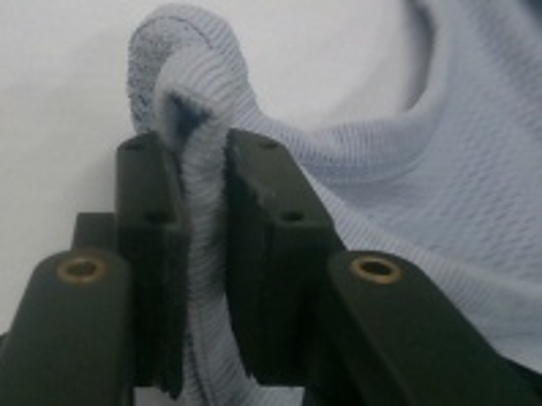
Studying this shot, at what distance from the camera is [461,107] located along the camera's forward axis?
17.7 cm

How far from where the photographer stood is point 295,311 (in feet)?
0.290

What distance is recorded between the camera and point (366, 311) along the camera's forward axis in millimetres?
74

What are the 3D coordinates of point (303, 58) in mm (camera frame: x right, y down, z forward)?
(8, -41, 177)

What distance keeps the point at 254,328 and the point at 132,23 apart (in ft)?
0.343

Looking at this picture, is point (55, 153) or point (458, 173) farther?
point (458, 173)

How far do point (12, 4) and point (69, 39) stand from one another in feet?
0.060

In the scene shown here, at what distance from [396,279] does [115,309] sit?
0.121ft

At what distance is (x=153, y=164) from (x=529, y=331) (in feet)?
0.346

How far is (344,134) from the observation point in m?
0.152

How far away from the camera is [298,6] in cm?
18.6

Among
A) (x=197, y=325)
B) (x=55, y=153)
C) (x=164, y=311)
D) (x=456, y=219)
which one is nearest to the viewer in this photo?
(x=164, y=311)

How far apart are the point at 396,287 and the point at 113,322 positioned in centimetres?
3.7

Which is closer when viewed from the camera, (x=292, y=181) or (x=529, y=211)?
(x=292, y=181)

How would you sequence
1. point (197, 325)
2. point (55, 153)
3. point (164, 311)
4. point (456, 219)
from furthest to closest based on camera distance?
point (456, 219), point (55, 153), point (197, 325), point (164, 311)

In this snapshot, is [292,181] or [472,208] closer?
[292,181]

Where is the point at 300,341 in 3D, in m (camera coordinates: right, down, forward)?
(0.004, 0.021, 0.090)

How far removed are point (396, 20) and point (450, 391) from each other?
156mm

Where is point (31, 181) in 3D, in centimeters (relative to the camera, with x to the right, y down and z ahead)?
(-5.5, -0.5, 12.8)

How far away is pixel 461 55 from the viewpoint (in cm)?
18.8

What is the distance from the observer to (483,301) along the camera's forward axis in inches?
5.84

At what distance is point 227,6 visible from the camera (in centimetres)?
17.6

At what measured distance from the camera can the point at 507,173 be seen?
169 mm
